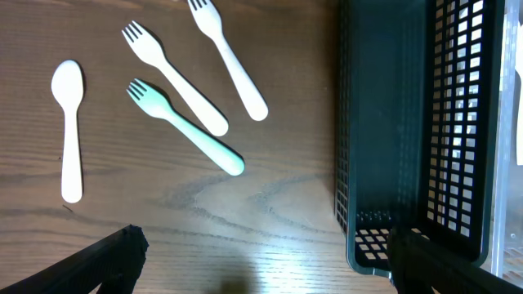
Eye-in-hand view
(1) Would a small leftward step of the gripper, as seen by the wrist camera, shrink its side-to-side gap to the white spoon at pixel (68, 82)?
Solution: Yes
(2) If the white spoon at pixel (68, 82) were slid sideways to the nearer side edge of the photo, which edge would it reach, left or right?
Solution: Left
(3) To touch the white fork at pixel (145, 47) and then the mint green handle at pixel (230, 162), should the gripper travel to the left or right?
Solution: Right
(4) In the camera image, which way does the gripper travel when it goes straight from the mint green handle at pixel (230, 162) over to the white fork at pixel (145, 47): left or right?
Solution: Left
